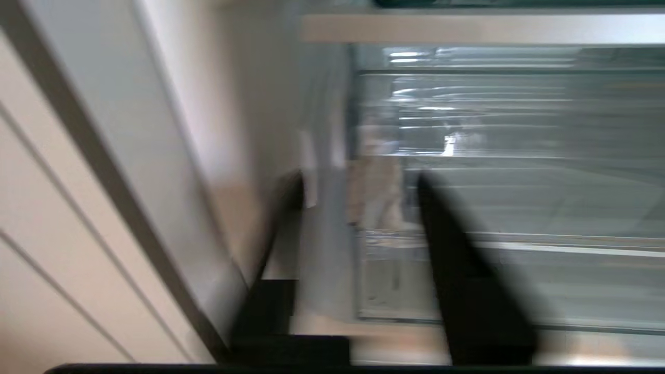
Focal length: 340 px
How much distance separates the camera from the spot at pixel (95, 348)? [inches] 11.4 inches
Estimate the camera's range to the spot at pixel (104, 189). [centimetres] 16.9 centimetres
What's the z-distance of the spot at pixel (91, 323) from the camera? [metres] 0.262 metres
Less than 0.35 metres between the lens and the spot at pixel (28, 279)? yes
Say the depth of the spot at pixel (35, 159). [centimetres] 15.3 centimetres
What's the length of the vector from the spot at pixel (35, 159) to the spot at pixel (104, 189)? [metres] 0.029 metres
